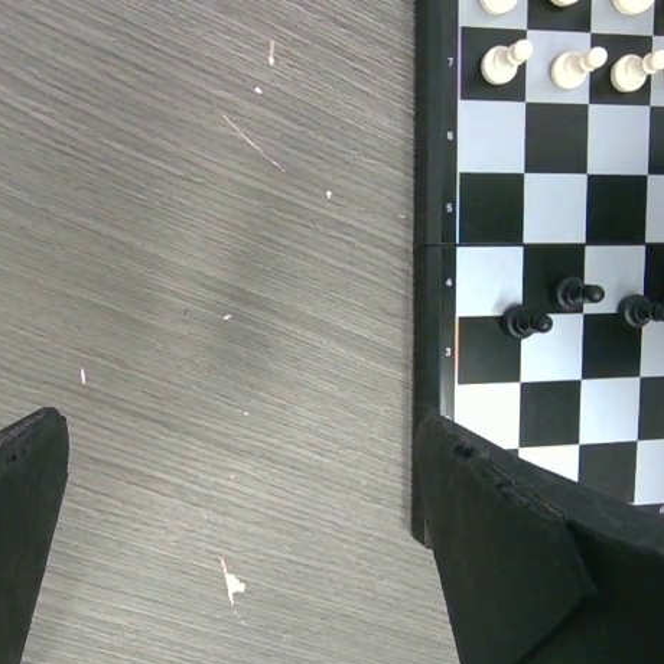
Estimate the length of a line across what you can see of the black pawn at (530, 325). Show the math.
True size ≈ 2.2 cm
Edge pixels: (502, 316), (547, 331)
Size in pixels = √((547 − 502)² + (331 − 316)²) = 47 px
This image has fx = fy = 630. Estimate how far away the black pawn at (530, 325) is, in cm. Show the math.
Depth = focal length × true size ÷ size in pixels = 630 × 2.2 ÷ 47 = 29.5 cm
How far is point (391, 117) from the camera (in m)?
0.287
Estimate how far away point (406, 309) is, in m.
0.297
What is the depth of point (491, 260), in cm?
28.3
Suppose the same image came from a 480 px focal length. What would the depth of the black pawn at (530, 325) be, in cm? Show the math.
Depth = focal length × true size ÷ size in pixels = 480 × 2.2 ÷ 47 = 22.5 cm
